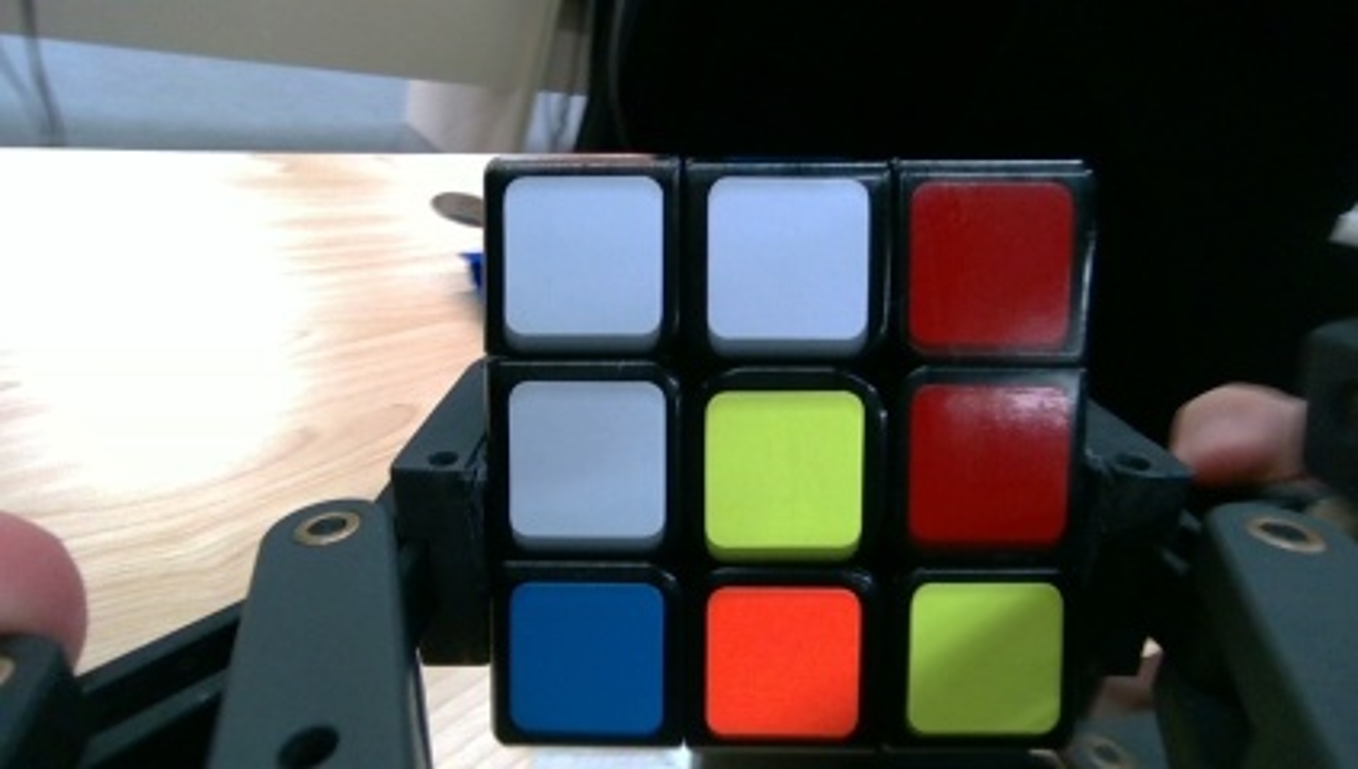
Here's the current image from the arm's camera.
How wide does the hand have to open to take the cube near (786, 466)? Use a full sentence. The span of the cube near (786, 466) from edge to edge is 1.6 cm.
